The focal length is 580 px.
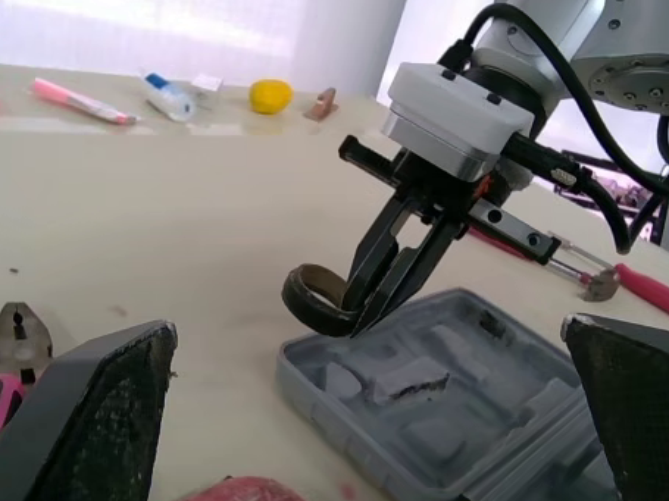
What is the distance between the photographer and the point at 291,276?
11.00 inches

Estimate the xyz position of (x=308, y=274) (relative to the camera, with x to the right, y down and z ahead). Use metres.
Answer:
(-0.013, 0.012, 0.286)

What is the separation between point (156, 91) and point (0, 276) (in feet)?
1.44

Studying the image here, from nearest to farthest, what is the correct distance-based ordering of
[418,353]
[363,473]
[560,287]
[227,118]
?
[363,473], [418,353], [560,287], [227,118]

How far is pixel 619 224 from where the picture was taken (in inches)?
9.03

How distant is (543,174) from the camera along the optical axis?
0.704 ft

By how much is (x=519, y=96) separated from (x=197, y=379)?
204mm

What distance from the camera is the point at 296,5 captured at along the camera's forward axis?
967mm

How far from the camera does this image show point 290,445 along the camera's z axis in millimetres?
265

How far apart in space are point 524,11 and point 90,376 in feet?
0.86

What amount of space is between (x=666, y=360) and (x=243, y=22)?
940 millimetres

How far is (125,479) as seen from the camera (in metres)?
0.07

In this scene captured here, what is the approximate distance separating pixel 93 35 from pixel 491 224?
702 mm

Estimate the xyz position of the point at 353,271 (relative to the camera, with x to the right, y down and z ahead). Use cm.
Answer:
(0.9, 1.0, 27.5)

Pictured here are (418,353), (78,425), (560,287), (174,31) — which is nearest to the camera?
(78,425)

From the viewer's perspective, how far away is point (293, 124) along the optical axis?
0.79 metres

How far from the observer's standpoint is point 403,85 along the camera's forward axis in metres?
0.21

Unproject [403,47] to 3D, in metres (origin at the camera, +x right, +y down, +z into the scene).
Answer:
(0.137, -0.398, 1.158)

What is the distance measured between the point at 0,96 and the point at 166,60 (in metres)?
0.33

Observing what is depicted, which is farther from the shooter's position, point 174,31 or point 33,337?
point 174,31

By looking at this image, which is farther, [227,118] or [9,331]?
[227,118]

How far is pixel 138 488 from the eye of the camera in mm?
80

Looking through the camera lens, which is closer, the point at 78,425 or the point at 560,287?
the point at 78,425
